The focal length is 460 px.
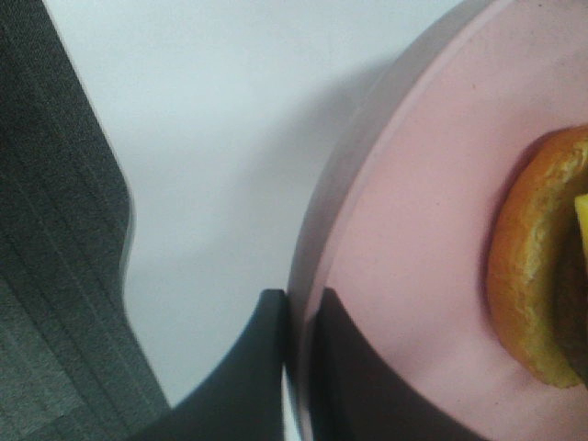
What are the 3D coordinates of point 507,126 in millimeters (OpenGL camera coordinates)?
(60, 21, -130)

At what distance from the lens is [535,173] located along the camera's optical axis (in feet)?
0.45

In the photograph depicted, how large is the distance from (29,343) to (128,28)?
97.1cm

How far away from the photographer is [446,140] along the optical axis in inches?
4.79

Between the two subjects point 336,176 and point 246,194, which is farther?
point 246,194

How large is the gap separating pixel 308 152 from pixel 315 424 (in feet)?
0.55

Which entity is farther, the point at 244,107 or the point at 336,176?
the point at 244,107

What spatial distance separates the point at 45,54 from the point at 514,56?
90.5cm

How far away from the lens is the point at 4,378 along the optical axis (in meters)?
0.96

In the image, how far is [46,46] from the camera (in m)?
0.83

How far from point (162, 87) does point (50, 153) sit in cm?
79.0

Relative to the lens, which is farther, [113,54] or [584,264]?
[113,54]

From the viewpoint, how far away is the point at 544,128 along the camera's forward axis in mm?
136

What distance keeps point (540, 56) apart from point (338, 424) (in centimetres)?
10.7

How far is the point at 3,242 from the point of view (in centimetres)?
88.8

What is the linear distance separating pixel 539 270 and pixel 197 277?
0.16m

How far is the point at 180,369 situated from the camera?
9.63 inches

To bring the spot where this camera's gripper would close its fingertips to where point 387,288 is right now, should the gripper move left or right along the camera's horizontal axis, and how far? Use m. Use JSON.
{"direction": "right", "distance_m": 0.026}

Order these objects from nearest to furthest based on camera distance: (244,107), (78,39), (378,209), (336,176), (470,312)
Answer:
(336,176) < (378,209) < (470,312) < (78,39) < (244,107)

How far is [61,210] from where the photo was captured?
915 mm

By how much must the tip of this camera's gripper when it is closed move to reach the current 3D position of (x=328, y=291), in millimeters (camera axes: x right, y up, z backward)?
(8, 9, 6)

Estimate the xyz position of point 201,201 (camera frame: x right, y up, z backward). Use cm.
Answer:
(-4.6, 0.1, -22.7)

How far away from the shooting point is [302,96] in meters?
0.24

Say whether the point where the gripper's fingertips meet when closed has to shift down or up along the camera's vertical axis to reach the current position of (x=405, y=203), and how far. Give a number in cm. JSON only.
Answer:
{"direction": "up", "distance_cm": 3.1}

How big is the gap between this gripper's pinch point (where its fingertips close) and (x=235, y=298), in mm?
133

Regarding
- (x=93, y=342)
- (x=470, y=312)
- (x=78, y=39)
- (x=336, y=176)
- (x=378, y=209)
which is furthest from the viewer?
(x=93, y=342)

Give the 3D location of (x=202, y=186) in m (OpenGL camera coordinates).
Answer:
(-0.045, 0.008, -0.225)
